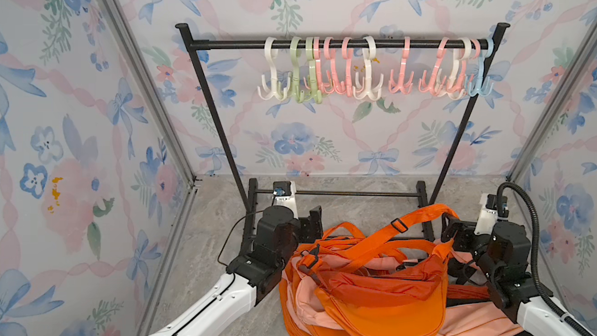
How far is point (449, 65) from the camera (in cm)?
71.2
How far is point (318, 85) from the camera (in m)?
0.738
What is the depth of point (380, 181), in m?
1.233
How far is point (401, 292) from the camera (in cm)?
71.0
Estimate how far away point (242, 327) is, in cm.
89.3
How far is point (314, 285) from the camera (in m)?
0.847
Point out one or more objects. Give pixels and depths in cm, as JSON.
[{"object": "white plastic hook left end", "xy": [278, 90], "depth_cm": 73.5}, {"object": "white plastic hook", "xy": [369, 46], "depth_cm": 66.5}, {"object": "green plastic hook", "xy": [296, 45], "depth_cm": 66.4}]
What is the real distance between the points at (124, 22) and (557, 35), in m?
1.103
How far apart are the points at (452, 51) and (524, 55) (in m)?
0.370
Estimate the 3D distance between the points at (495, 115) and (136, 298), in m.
1.199
